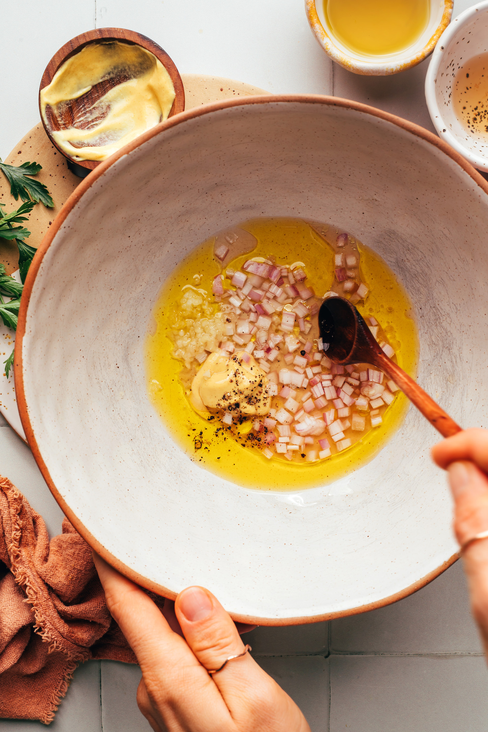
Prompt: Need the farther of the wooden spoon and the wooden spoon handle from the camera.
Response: wooden spoon

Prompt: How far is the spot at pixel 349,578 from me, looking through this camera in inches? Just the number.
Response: 12.7

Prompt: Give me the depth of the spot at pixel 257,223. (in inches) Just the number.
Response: 15.2

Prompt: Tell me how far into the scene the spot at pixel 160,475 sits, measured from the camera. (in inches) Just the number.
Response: 14.1

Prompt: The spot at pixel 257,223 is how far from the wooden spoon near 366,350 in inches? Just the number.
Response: 4.3

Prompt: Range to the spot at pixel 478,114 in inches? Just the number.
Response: 14.3

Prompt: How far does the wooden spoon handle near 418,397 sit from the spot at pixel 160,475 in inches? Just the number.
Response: 6.3

